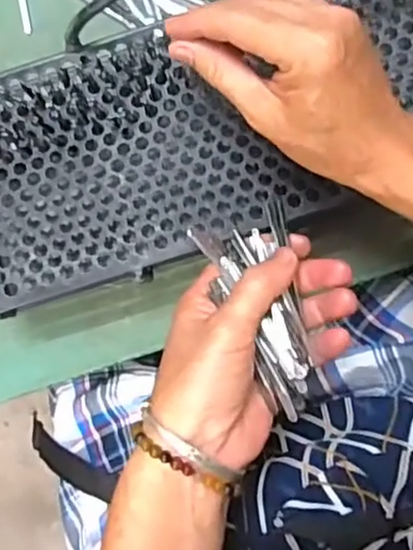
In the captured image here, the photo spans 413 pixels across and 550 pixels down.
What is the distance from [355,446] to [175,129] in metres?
0.218

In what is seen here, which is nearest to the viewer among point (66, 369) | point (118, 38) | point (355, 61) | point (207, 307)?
point (355, 61)

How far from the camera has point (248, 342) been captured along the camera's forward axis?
322mm

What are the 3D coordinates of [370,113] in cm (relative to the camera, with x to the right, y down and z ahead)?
(7.6, -7.6, 29.8)

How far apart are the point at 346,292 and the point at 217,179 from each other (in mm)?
102

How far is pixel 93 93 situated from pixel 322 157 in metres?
0.153

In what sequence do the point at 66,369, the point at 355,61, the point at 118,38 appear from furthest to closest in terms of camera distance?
the point at 66,369 > the point at 118,38 > the point at 355,61

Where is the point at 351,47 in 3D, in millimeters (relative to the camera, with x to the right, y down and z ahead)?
(64, -101, 278)

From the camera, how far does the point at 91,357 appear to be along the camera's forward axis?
0.454 m

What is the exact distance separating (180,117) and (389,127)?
13.0 centimetres

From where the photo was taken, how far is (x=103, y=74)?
38.0 cm

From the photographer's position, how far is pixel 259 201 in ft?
1.247

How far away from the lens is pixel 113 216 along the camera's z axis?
0.385 m

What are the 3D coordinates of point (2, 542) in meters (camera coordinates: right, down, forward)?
(-0.336, 0.426, 1.100)

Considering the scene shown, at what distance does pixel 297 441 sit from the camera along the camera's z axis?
46.6 centimetres

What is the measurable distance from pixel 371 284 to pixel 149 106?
231 mm

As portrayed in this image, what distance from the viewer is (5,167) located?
0.383m

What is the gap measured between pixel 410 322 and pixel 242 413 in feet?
0.644

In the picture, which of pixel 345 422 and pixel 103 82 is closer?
pixel 103 82

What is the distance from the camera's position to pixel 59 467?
52.0 cm

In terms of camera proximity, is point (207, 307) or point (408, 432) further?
point (408, 432)

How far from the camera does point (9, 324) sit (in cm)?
44.8
